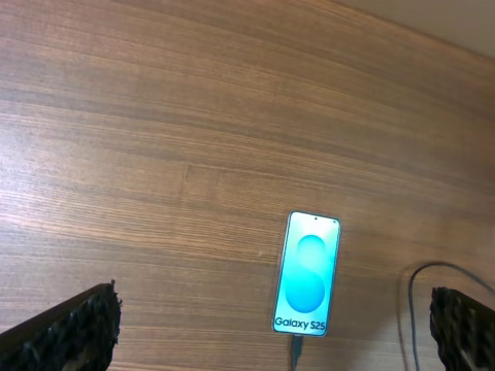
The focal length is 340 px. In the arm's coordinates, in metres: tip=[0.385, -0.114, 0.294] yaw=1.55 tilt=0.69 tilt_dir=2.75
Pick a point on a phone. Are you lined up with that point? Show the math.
Phone: at (306, 274)
Going straight down, the gripper lands at: (203, 260)
Offset right in the picture: about 0.125 m
Offset up in the picture: about -0.017 m
Picture right, in the arm's axes = (cos(yaw), sin(yaw)) = (cos(1.55), sin(1.55)) = (0.021, 1.000)
Picture up, in the arm's axes = (-sin(yaw), cos(yaw)) = (-1.000, 0.021)
Move = offset right * picture right + offset up * picture up = 0.125 * (0.021, 1.000) + (-0.017) * (-1.000, 0.021) = (0.020, 0.125) m
Goal = tip + move = (0.385, -0.114) + (0.020, 0.125) = (0.405, 0.011) m
Distance to move = sqrt(0.020^2 + 0.125^2) = 0.127 m
Lined up (within 0.02 m)? 0.127 >= 0.02, so no
